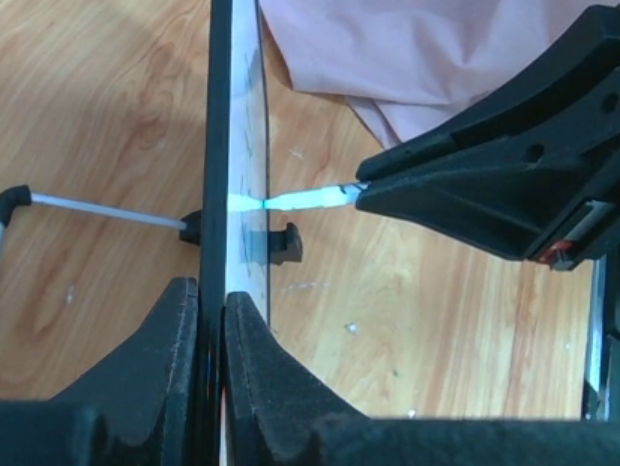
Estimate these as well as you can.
range to point (134, 268): 33.9 centimeters
range to point (572, 17): 43.7 centimeters
range to point (123, 140): 36.2 centimeters
range to point (141, 151): 36.6 centimeters
range to point (523, 224): 29.9 centimeters
